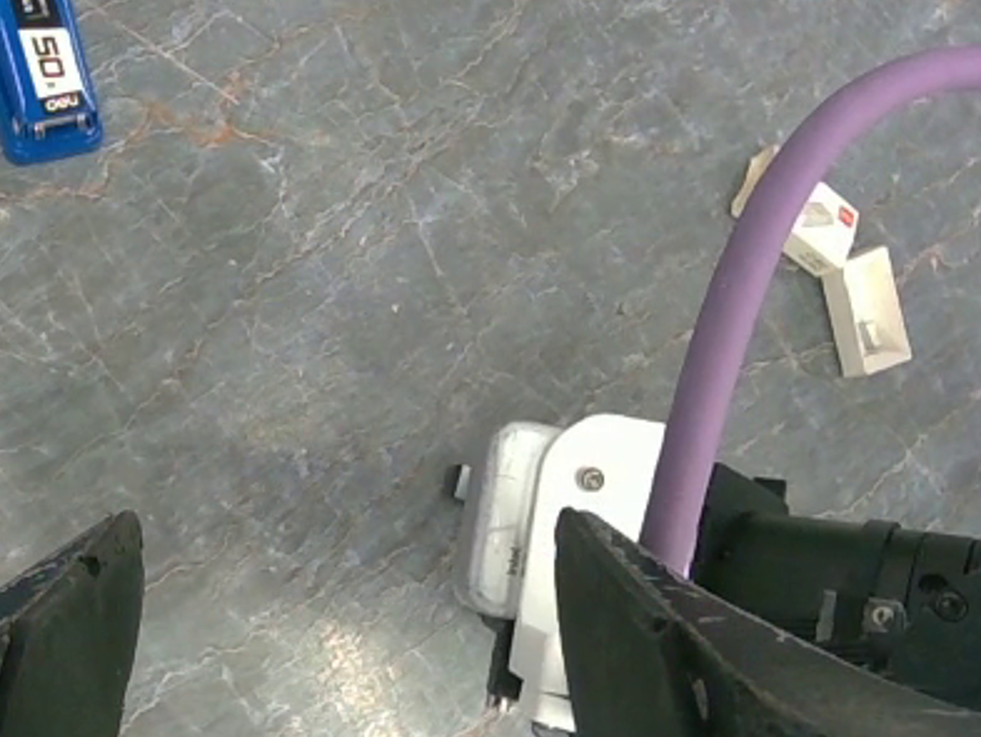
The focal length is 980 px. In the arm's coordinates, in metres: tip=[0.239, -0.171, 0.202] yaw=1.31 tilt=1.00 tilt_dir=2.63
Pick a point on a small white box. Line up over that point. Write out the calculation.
Small white box: at (819, 246)
Spot straight below the gripper: (151, 511)
Error right in the image ≈ 0.280 m
Error up in the image ≈ 0.110 m
Image right, in the arm's axes = (cos(yaw), sin(yaw)) = (cos(1.31), sin(1.31)) = (0.258, 0.966)
Image up, in the arm's axes = (-sin(yaw), cos(yaw)) = (-0.966, 0.258)
Move = error right · image right + error up · image up = 0.280 · (0.258, 0.966) + 0.110 · (-0.966, 0.258) = (-0.034, 0.299) m
Target = tip + move = (0.239, -0.171) + (-0.034, 0.299) = (0.205, 0.128) m
Distance to move = √((-0.034)² + 0.299²) = 0.301 m
Lined up to begin with (within 0.02 m)? 0.301 ≥ 0.02, so no
